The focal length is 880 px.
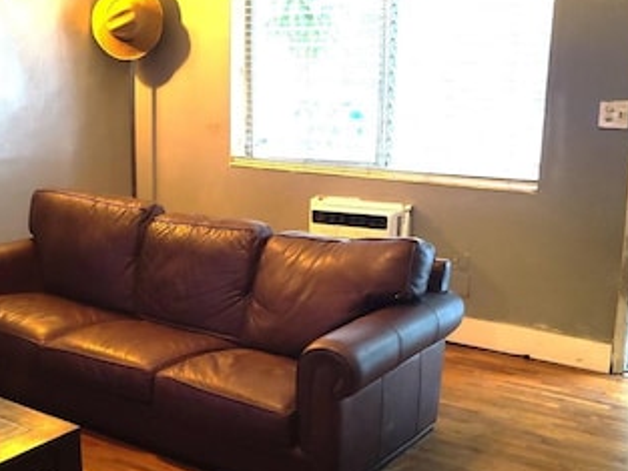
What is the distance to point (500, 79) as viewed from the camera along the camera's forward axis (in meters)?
4.38

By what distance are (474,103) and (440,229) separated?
646mm

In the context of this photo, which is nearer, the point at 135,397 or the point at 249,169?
the point at 135,397

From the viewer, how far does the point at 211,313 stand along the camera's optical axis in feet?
11.3

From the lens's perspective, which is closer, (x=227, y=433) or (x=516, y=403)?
(x=227, y=433)

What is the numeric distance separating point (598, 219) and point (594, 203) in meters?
0.07

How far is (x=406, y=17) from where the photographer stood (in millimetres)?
4585

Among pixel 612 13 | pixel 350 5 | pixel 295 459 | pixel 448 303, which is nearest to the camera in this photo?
pixel 295 459

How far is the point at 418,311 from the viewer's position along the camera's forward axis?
3.11 metres

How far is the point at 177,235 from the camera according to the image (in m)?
3.58

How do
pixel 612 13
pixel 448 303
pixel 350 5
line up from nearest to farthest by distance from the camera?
pixel 448 303
pixel 612 13
pixel 350 5

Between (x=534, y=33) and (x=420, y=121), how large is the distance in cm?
70

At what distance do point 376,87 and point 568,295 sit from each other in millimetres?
1446

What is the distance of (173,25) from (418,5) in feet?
5.04

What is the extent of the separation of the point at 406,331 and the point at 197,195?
2652 millimetres

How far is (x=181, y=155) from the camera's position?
5376mm

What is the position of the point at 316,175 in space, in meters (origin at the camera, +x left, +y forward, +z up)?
(0.00, 4.91, 0.33)

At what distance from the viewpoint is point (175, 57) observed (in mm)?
5279

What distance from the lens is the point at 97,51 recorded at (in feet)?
17.1

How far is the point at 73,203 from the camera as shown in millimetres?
3906

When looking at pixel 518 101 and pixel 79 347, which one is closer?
pixel 79 347

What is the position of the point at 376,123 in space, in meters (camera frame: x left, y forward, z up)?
(-0.32, 4.76, 0.60)

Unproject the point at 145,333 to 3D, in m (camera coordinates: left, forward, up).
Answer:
(0.66, 3.35, -0.38)
